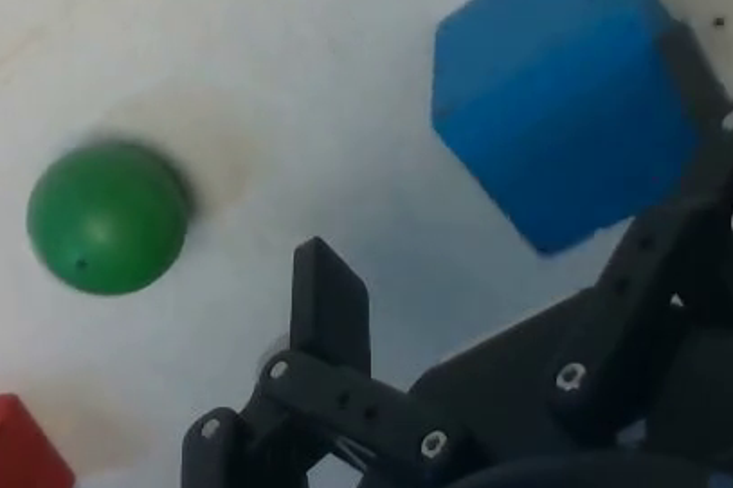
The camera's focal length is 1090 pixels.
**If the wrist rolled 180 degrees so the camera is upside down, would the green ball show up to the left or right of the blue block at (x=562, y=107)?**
right

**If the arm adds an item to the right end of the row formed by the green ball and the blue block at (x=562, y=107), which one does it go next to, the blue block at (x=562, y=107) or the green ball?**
the blue block

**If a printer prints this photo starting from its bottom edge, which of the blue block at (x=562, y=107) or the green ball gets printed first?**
the green ball

